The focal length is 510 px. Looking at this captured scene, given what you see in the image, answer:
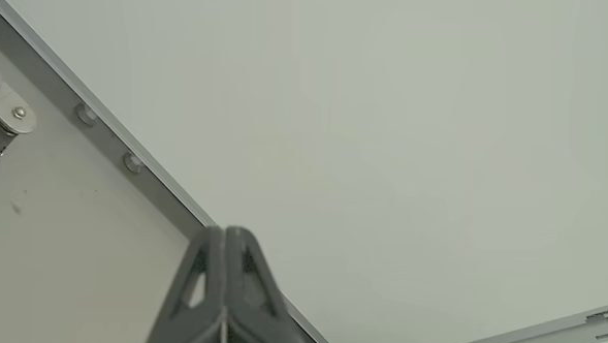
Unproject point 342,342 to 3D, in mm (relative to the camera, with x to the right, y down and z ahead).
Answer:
(69, 307, 913)

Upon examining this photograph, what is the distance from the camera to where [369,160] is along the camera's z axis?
2.262ft

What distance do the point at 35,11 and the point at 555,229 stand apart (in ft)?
2.40

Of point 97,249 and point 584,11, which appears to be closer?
point 584,11

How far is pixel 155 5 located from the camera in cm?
58.3

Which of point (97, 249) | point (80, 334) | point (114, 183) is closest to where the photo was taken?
point (80, 334)

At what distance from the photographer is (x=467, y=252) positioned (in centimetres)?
76.9

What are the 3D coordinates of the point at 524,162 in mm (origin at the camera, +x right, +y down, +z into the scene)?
(267, -9, 678)

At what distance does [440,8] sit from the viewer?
1.883 ft

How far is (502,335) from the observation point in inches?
34.12

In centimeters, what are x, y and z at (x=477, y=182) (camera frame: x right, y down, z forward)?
(21.9, 1.5, 69.8)

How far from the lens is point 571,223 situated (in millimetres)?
726

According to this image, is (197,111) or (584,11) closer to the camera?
(584,11)

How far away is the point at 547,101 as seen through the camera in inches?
24.77

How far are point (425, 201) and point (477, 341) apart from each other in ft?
1.04

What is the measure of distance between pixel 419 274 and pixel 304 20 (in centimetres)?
42.6

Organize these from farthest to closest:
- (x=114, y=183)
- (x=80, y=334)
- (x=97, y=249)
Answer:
1. (x=114, y=183)
2. (x=97, y=249)
3. (x=80, y=334)

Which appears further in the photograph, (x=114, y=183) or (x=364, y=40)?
(x=114, y=183)

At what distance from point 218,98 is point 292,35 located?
12.3 centimetres

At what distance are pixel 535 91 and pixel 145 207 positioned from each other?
1.778 feet

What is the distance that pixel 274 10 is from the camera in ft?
1.91

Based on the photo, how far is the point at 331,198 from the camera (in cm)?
73.0

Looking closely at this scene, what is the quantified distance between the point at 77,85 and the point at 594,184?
0.67 m
